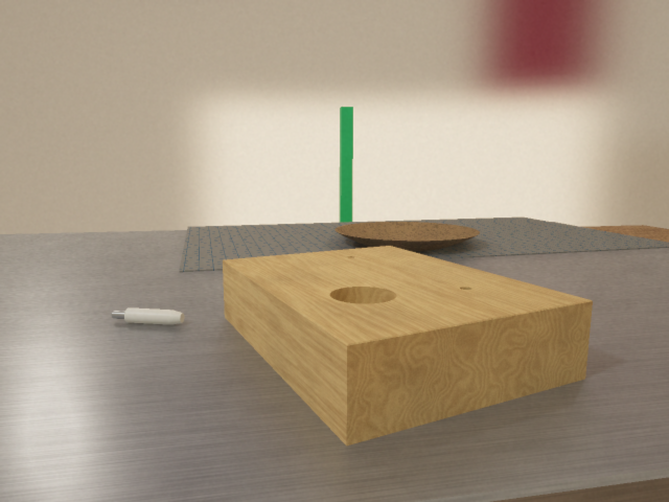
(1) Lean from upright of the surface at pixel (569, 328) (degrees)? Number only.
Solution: 0
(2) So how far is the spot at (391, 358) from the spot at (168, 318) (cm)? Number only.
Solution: 18
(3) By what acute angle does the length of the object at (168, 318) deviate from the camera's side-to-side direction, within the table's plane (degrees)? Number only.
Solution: 9
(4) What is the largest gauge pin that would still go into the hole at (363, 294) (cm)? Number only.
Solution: 3
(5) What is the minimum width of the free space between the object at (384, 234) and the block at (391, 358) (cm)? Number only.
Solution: 16
